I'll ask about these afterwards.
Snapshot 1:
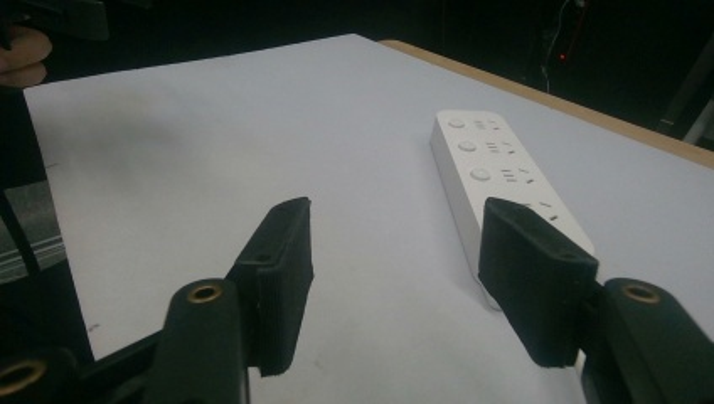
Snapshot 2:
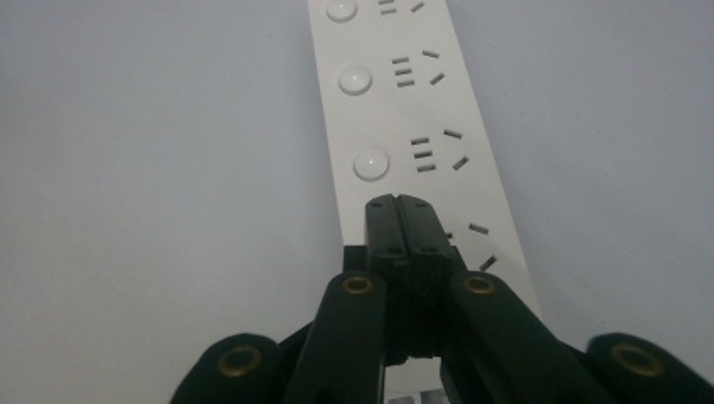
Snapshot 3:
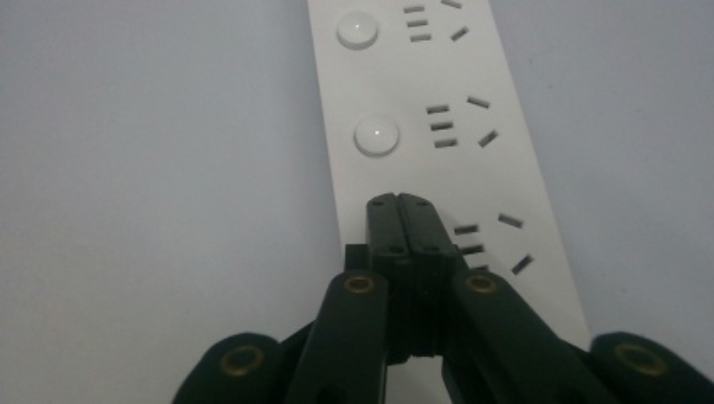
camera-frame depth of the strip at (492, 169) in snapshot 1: 27.9 centimetres.
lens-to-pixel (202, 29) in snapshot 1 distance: 54.7 centimetres.
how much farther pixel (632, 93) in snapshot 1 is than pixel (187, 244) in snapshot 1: 128.0 centimetres.
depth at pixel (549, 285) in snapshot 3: 10.5 centimetres.
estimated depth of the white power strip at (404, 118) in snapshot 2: 15.7 centimetres.
